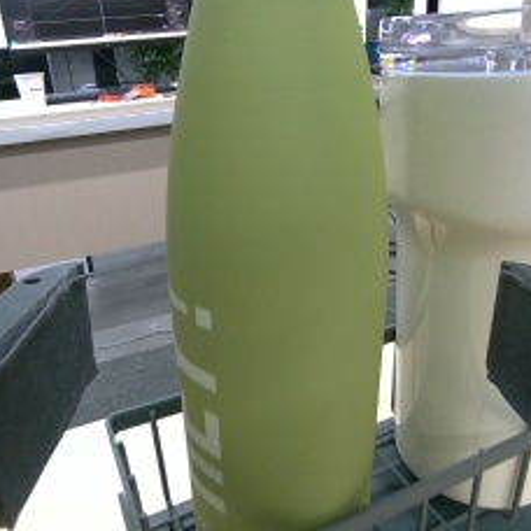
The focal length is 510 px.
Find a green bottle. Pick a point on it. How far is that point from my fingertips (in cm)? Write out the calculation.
Where the fingertips would meet: pixel (294, 285), depth ≈ 11.4 cm
Green bottle: pixel (278, 224), depth ≈ 12.6 cm
Forward = object depth - fingertip depth = 12.6 - 11.4 = 1.2 cm
Right of the fingertips ≈ -0.3 cm
Down from the fingertips ≈ -1.4 cm
Distance = √(forward² + right² + down²) = √(1.2² + (-0.3)² + (-1.4)²) = 1.9 cm
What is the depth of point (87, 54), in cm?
187.8
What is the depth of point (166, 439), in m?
0.34
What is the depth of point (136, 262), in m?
2.28
